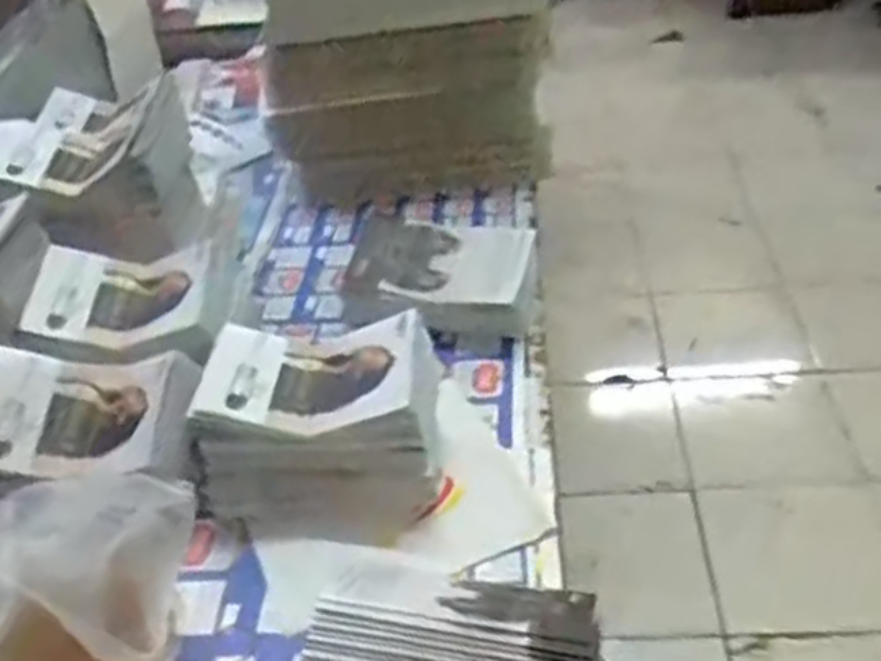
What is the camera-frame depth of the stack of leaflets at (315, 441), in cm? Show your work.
Edge pixels: (189, 426), (438, 428)
Real size across the line of sight ≈ 20.1 cm
Size in pixels = √((438 - 189)² + (428 - 426)²) = 249 px
Focal length ≈ 940 px
Depth = focal length × real size / size in pixels = 940 × 20.1 / 249 = 75.9 cm
